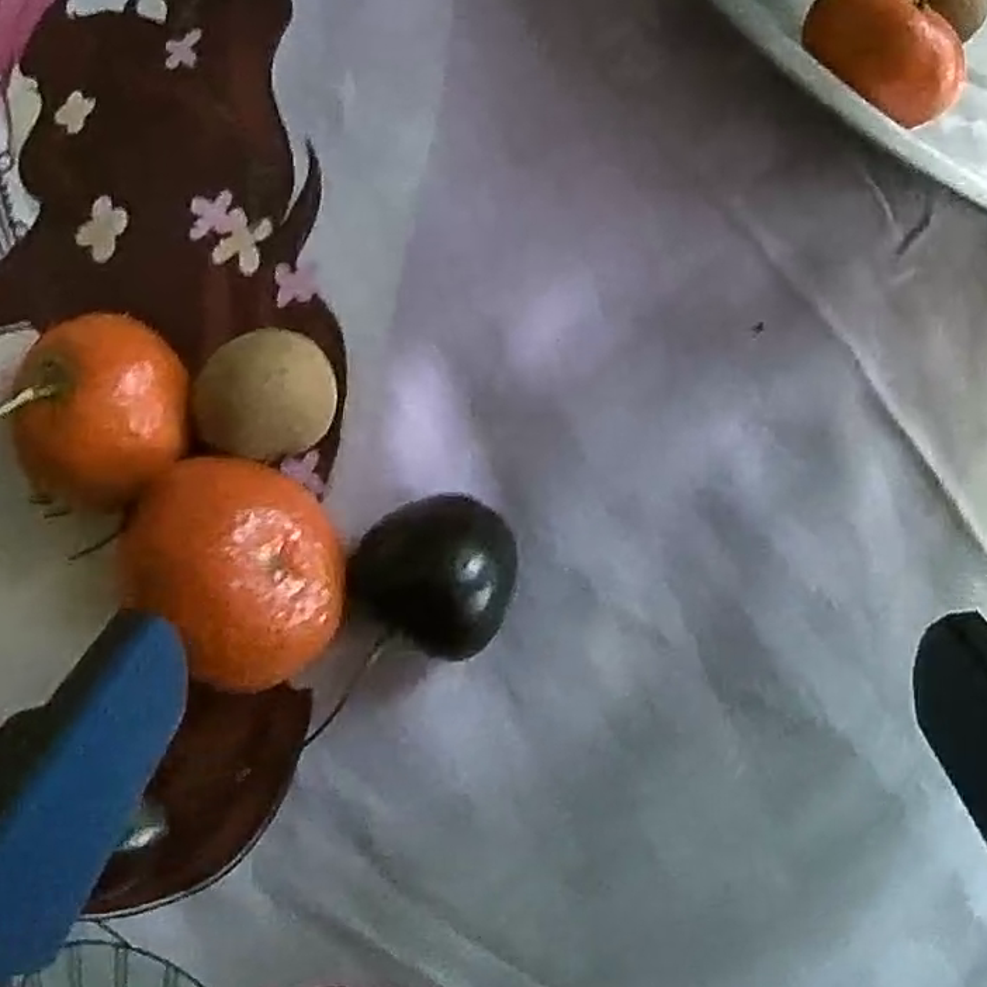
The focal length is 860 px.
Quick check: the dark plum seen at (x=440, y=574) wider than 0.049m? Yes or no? no
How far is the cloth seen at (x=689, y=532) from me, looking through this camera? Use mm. Somewhere near 167mm.
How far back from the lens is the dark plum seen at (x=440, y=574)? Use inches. The depth is 5.8in.
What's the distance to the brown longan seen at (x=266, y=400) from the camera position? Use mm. It's about 152mm away.
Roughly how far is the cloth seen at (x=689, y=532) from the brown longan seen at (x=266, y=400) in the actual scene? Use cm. The distance is about 8.5cm.
